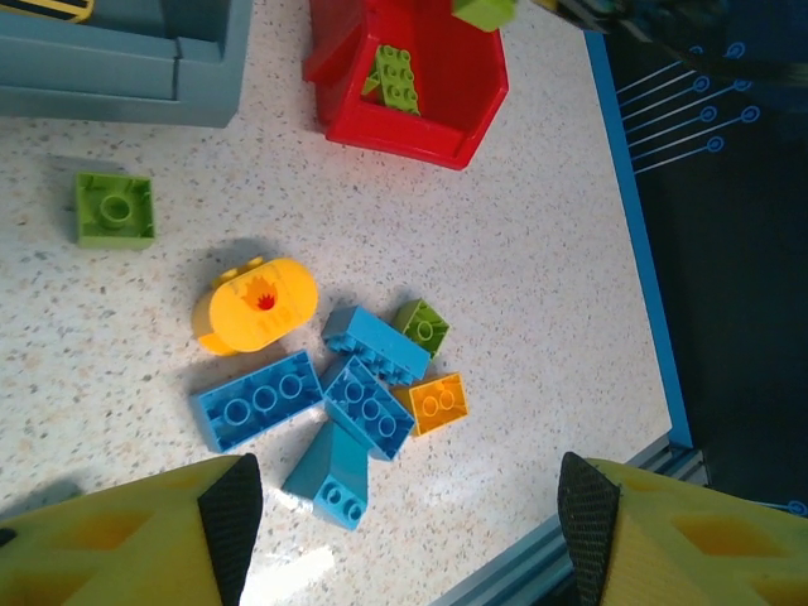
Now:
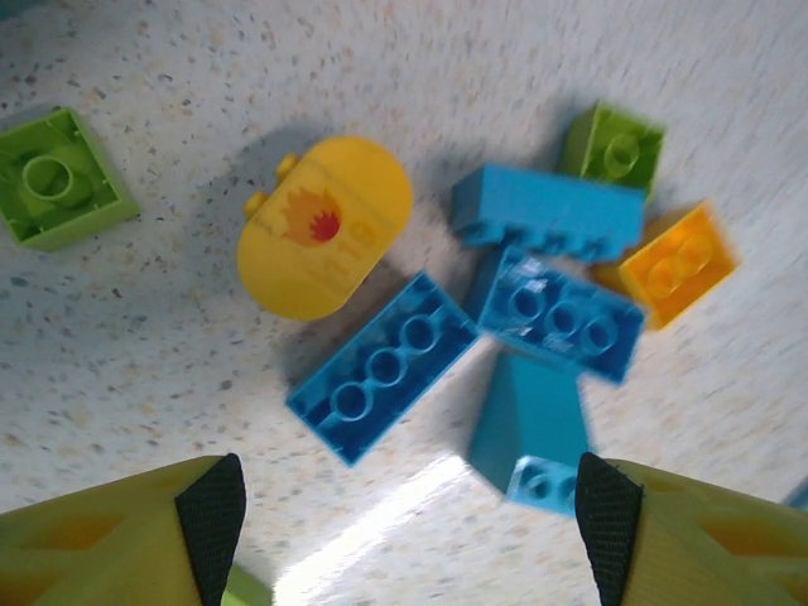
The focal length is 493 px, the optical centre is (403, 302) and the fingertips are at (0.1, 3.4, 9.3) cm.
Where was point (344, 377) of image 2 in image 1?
[233, 397]
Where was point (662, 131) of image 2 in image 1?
[447, 328]
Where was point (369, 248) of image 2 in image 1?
[285, 323]
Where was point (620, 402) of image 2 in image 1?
[386, 480]
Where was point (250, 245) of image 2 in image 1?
[222, 295]
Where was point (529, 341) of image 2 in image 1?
[349, 415]
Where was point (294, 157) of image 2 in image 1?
[262, 259]
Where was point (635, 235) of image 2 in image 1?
[420, 375]
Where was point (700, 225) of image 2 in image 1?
[455, 384]
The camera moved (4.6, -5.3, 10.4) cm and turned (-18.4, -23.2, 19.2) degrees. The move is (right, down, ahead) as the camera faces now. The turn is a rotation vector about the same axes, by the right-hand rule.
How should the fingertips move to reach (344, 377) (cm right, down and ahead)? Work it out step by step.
In image 1: (233, 397)
Lens distortion: small
With the camera's turn undone = (233, 397) rotated by (18.4, 23.2, -19.2) degrees = (450, 252)
Shift in y = 252 - 377 = -125 px
Pixels from centre = 252 - 302 = -50 px
Depth = (focal length * move down - pixels from centre * move ahead) / shift = (493 * (-5.3) - (-50) * 10.4) / (-125) = (-2612.9 - (-520)) / (-125) = -2092.9 / (-125) = 16.7 cm
Right of the camera = (x - centre x) * depth / focal length = (344 - 403) * 16.7 / 493 = -2.0 cm
Down from the camera = (y - centre y) * depth / focal length = (377 - 302) * 16.7 / 493 = 2.5 cm
Offset = (right, down, depth) - fingertips = (-2.0, 2.5, 16.7) - (0.1, 3.4, 9.3) = (-2.1, -0.9, 7.4) cm
Between the fingers? no
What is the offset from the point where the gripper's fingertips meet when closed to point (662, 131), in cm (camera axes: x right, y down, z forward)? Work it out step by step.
In image 1: (447, 328)
Lens distortion: small, but the shift is too small to rely on once the turn is undone
Estimated depth ≈ 19.1 cm
Right of the camera = (x - centre x) * depth / focal length = (662 - 403) * 19.1 / 493 = 10.0 cm
Down from the camera = (y - centre y) * depth / focal length = (131 - 302) * 19.1 / 493 = -6.6 cm
Offset = (right, down, depth) - fingertips = (10.0, -6.6, 19.1) - (0.1, 3.4, 9.3) = (9.9, -10.0, 9.8) cm
Between the fingers? no
